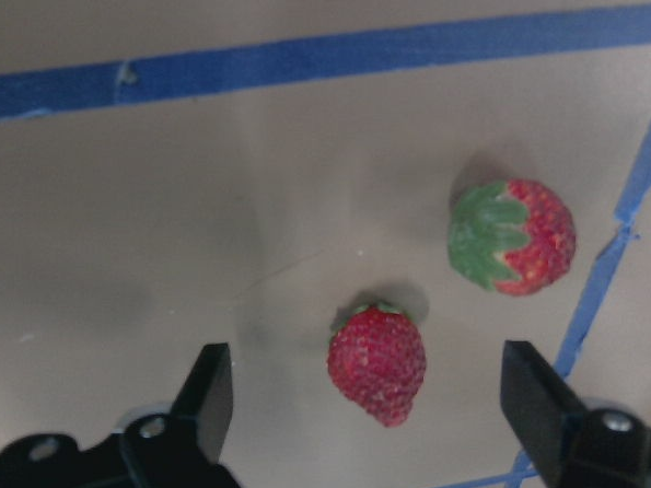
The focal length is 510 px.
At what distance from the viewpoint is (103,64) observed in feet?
0.347

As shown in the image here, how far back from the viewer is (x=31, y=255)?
0.132m

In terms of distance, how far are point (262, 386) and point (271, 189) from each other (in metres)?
0.084

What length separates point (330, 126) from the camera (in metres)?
0.123

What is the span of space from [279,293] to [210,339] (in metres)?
0.028

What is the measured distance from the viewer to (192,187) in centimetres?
12.8

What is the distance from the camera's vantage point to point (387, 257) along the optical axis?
155 mm

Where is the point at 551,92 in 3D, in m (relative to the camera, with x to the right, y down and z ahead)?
(0.057, -0.038, 0.128)

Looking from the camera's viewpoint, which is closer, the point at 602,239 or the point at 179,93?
the point at 179,93

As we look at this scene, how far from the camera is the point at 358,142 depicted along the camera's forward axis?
0.127m

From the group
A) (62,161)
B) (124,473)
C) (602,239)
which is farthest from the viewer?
(602,239)

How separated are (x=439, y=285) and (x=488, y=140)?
0.172 ft

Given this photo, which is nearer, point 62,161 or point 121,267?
point 62,161

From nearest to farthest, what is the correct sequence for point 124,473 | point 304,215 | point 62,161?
point 124,473 → point 62,161 → point 304,215

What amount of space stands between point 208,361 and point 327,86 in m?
0.075

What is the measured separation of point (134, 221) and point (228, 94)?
42 millimetres

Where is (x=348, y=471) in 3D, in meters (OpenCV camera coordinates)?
(0.011, 0.105, 0.237)

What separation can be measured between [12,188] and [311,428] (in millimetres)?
142

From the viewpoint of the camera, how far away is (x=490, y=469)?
0.265 metres

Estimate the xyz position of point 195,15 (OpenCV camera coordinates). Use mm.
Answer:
(-26, -46, 103)

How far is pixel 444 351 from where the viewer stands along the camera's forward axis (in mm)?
191

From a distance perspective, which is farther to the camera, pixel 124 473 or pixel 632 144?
pixel 632 144

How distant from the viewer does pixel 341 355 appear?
6.14 inches
